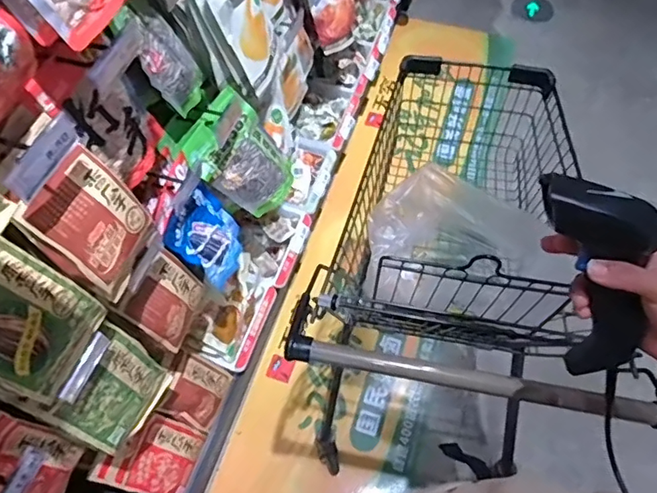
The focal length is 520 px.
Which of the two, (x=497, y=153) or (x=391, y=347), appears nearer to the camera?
(x=497, y=153)

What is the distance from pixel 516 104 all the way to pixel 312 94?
0.772 metres

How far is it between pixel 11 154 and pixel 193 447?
0.884 m

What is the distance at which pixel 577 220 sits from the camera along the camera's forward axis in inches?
15.53

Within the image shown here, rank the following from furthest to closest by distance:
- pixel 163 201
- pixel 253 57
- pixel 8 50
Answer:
pixel 253 57 → pixel 163 201 → pixel 8 50

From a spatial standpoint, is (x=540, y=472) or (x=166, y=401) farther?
(x=540, y=472)

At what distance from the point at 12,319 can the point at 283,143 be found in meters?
0.800

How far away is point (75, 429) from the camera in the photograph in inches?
32.60

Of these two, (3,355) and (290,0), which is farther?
(290,0)

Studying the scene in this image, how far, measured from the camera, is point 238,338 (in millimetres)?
1367

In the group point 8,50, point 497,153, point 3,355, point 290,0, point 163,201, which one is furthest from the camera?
point 290,0

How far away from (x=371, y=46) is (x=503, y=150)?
2.769 ft

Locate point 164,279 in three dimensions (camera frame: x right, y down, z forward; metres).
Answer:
(-0.301, 0.061, 0.952)

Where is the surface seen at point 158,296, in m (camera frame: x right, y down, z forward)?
(-0.309, 0.091, 0.944)

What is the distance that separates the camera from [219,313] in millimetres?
1349

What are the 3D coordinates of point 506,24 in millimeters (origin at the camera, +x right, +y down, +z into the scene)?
(783, -978, 2284)

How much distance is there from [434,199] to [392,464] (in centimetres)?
76.5

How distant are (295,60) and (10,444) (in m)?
1.075

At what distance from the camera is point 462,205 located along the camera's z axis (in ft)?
3.647

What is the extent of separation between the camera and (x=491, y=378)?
2.003ft

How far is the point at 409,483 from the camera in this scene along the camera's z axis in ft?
4.586

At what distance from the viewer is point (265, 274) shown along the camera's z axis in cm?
145.8

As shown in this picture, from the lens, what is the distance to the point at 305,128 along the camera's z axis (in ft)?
5.711
